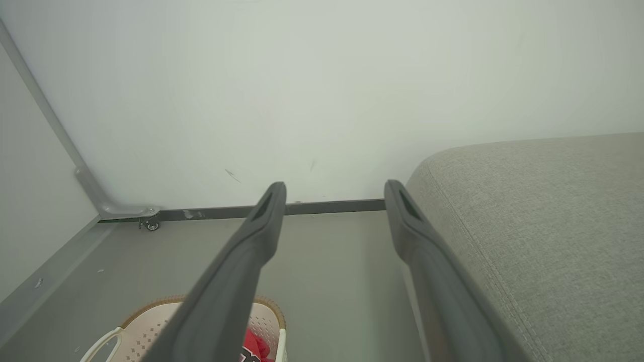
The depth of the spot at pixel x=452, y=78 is 58.0 centimetres.
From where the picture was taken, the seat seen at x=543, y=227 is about 24.4 centimetres away.
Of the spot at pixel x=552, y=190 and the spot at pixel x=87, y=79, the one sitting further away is the spot at pixel x=87, y=79.
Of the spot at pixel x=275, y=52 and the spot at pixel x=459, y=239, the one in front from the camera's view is the spot at pixel x=459, y=239.
